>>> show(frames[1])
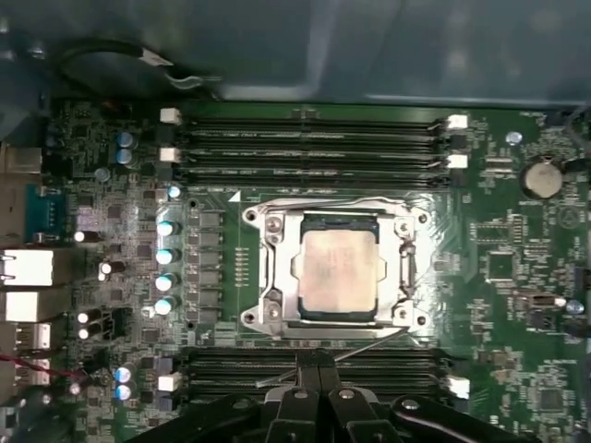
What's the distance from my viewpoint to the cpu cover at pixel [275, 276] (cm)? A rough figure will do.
19

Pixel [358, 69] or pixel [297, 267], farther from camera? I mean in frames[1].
pixel [297, 267]

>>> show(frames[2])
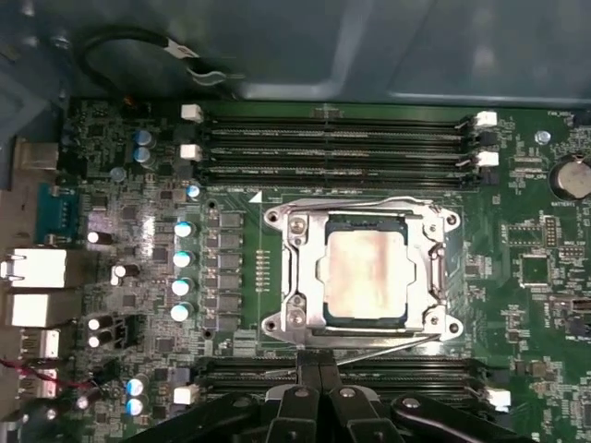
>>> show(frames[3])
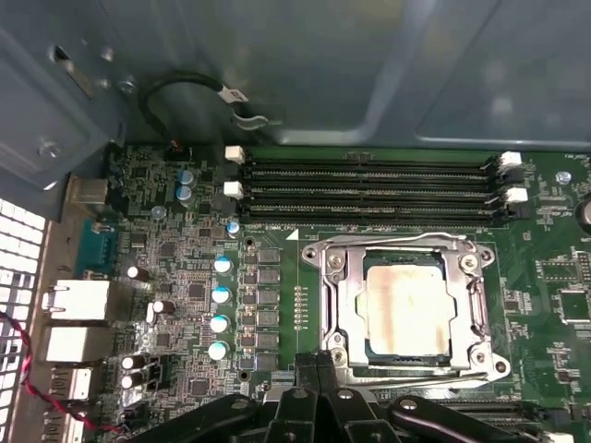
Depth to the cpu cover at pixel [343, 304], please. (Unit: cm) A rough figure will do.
18

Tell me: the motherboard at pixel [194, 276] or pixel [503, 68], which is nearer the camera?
pixel [503, 68]

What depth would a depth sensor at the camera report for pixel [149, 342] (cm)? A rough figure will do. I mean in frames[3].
18

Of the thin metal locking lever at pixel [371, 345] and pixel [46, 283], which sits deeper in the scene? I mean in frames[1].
thin metal locking lever at pixel [371, 345]

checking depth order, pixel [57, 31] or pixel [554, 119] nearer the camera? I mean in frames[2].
pixel [57, 31]

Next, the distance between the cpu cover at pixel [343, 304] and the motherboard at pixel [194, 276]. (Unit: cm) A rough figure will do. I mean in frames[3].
8

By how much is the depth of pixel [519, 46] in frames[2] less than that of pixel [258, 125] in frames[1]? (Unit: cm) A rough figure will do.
5

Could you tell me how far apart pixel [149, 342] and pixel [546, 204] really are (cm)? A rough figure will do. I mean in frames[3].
23

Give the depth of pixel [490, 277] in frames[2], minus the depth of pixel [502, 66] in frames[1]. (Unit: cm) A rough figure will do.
3

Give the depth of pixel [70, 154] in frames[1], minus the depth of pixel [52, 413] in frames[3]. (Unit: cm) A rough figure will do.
4

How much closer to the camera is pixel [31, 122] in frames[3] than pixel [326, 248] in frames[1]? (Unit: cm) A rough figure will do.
7

